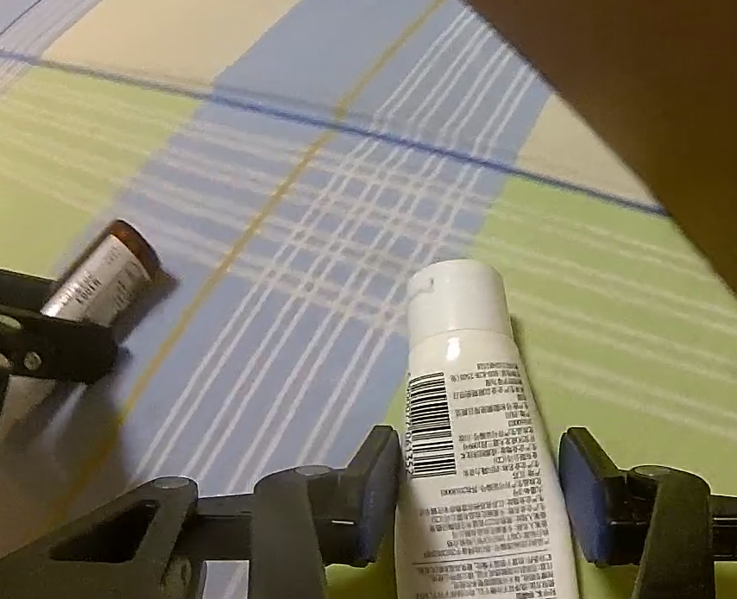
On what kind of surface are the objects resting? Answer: A plaid-patterned fabric
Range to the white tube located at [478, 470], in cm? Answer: 12.8
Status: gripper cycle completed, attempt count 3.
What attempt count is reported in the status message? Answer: 3 attempts
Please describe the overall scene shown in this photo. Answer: A black gripper with blue pads is positioned around a white tube that bears a barcode and printed text. To the left, a small brown container with a pale label lies partly behind another dark gripper part. Both items rest on a fabric with a plaid pattern, and a dark brown shape fills the upper right corner.
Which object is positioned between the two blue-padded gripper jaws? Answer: A white tube with a white cap is between the jaws.
